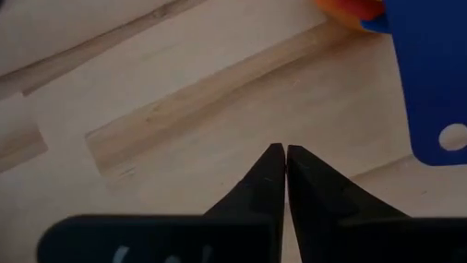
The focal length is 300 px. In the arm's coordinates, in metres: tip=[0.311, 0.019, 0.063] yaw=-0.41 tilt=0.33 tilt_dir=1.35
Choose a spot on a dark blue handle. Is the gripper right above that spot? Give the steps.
Dark blue handle: pixel (448, 76)
Where the gripper would land: (285, 134)
Error right in the picture ≈ 0.054 m
Error up in the picture ≈ 0.029 m
Picture right, in the arm's axes = (cos(yaw), sin(yaw)) = (cos(-0.41), sin(-0.41)) = (0.917, -0.399)
Picture up, in the arm's axes = (-sin(yaw), cos(yaw)) = (0.399, 0.917)
Move = error right × picture right + error up × picture up = 0.054 × (0.917, -0.399) + 0.029 × (0.399, 0.917) = (0.061, 0.005) m
New position = tip + move = (0.311, 0.019) + (0.061, 0.005) = (0.372, 0.024) m
Distance to move = √(0.061² + 0.005²) = 0.061 m
Lined up (within 0.02 m)? 0.061 ≥ 0.02, so no
